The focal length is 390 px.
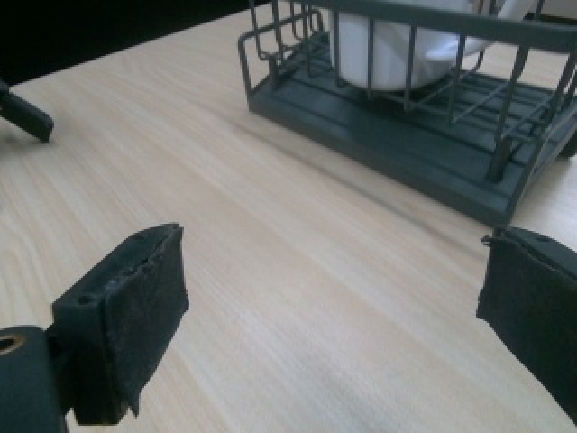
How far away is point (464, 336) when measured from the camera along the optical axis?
0.169 meters

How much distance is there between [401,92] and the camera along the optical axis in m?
0.255

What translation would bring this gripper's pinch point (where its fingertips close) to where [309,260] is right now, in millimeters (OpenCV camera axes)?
(0, 17, 98)

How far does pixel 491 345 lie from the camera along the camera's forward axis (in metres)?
0.165

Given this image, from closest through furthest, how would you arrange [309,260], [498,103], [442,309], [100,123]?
[442,309]
[309,260]
[498,103]
[100,123]

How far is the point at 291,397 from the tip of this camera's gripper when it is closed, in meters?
0.082

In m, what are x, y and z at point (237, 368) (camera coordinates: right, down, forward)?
(-0.022, 0.066, 0.169)

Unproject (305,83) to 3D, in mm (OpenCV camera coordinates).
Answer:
(14, -107, 316)

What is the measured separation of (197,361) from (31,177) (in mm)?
220

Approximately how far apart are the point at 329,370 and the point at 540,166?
0.159 m

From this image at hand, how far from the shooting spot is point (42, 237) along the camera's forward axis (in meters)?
0.247

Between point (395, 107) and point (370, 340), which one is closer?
point (370, 340)

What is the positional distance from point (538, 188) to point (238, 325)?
0.638 ft

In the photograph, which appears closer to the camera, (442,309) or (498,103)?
(442,309)

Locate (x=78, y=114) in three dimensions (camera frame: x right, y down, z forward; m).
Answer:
(-0.198, -0.096, 0.373)

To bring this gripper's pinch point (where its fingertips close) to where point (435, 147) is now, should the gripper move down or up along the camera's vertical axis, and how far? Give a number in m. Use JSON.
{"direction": "up", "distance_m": 0.049}

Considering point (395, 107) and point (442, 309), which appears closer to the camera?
point (442, 309)

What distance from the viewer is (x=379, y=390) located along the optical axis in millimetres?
156

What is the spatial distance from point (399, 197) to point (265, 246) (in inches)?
3.45

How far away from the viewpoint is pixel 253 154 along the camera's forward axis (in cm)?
29.2

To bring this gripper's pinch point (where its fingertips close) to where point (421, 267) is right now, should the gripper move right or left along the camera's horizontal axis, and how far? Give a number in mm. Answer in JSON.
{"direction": "right", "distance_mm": 57}

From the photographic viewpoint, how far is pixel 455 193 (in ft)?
0.723

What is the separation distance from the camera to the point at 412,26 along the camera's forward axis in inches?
7.45

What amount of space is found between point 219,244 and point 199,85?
0.230 metres

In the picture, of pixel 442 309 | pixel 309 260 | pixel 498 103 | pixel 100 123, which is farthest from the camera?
pixel 100 123

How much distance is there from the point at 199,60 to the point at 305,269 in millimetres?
334

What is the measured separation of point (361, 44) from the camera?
0.744 ft
